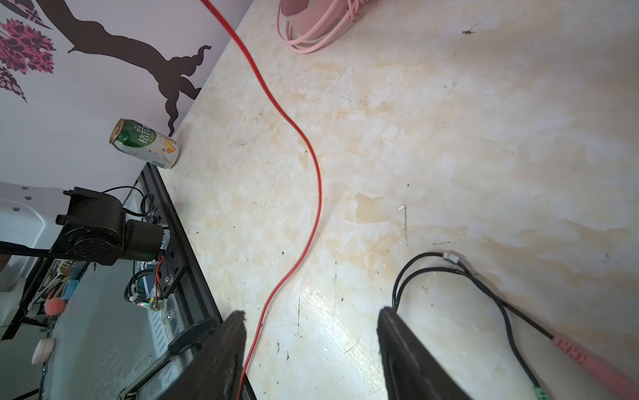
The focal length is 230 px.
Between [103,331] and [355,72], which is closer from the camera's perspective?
[355,72]

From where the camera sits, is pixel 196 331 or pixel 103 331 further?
pixel 103 331

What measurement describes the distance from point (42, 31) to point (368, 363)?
743 mm

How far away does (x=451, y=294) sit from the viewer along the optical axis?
18.0cm

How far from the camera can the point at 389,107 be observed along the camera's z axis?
253 mm

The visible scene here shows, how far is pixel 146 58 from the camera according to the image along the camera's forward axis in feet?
1.69

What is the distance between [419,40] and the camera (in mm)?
257

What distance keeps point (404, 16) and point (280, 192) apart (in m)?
0.26

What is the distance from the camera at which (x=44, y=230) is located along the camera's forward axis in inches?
10.70

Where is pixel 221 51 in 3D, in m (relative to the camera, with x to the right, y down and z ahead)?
(-0.274, -0.387, 0.606)

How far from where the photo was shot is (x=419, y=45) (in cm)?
25.4

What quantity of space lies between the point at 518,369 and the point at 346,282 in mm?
125

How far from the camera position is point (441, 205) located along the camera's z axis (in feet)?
0.66

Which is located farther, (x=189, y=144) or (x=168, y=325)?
(x=189, y=144)

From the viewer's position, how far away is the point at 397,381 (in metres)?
0.08

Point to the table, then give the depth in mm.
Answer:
[487,138], 195 mm

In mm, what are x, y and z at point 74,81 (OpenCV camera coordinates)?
(-529, -238, 457)

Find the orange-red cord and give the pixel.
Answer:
(308, 145)

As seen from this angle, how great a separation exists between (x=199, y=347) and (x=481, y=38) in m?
0.47
